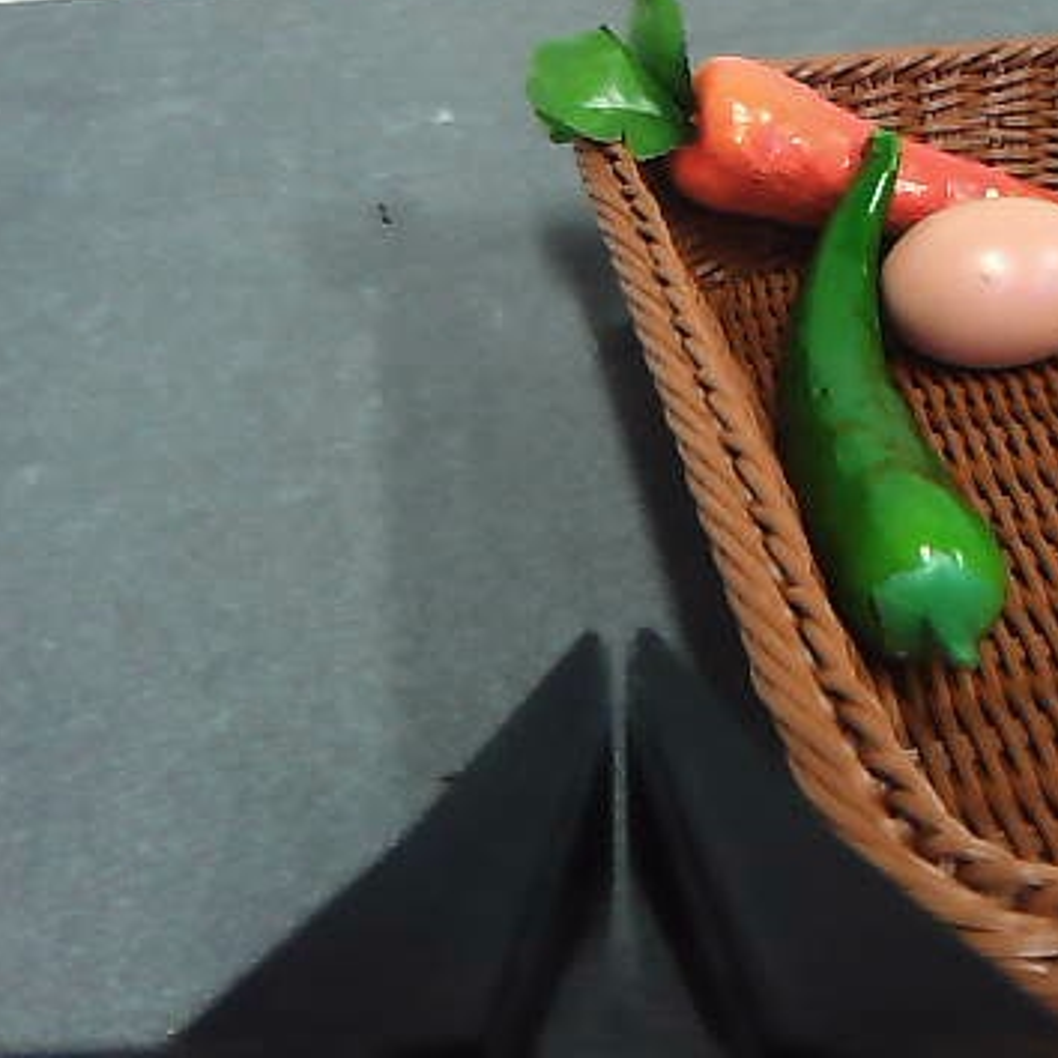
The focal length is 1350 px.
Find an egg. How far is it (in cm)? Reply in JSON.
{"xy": [999, 279], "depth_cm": 33.8}
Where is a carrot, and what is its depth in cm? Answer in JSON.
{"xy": [772, 147], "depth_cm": 36.8}
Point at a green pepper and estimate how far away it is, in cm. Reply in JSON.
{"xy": [907, 551], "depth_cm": 25.5}
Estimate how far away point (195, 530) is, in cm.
34.1
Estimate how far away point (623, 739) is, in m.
0.274
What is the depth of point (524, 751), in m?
0.097
